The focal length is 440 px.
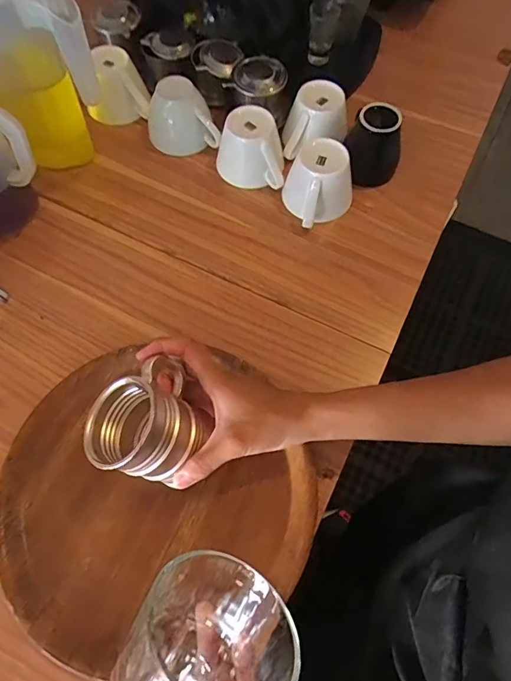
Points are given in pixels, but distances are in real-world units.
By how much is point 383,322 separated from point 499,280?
1.404 metres

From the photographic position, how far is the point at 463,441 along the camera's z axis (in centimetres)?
37.9

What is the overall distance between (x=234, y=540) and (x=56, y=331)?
299 mm

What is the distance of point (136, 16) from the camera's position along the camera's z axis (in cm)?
64.2

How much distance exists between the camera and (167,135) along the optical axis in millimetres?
595

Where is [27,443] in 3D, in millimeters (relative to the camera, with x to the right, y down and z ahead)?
(-223, 101, 428)

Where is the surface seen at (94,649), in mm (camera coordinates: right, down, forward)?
(-134, 257, 365)

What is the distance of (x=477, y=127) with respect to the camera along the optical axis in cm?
62.8

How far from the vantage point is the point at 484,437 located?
373 millimetres

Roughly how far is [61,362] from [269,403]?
0.843ft

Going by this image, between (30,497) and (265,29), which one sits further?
(265,29)

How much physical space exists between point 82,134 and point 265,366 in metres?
0.396

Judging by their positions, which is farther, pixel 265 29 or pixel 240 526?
pixel 265 29

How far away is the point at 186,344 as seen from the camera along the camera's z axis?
37.7 centimetres

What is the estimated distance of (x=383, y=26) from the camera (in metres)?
0.736

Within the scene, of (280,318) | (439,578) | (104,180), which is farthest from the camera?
(104,180)

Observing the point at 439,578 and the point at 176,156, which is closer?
the point at 439,578

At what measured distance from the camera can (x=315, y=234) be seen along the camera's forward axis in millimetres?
552

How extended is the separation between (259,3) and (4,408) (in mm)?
651

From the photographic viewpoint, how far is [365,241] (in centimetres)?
54.8

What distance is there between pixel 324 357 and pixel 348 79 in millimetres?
536

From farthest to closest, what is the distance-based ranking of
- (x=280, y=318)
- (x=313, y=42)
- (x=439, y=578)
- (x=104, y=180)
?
(x=313, y=42) → (x=104, y=180) → (x=280, y=318) → (x=439, y=578)

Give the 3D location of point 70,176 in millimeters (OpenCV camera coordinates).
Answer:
(-248, -220, 586)
